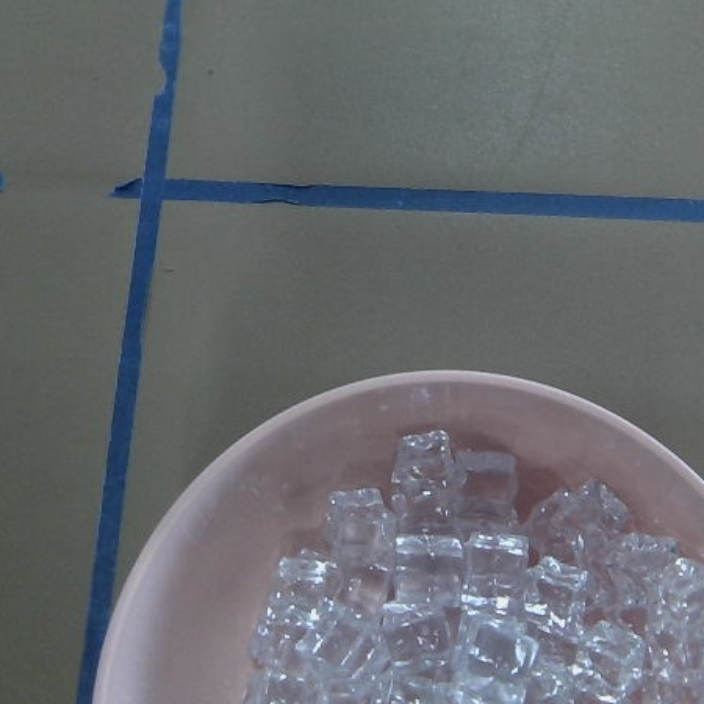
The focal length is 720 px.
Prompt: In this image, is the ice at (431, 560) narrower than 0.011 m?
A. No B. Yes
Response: A. No

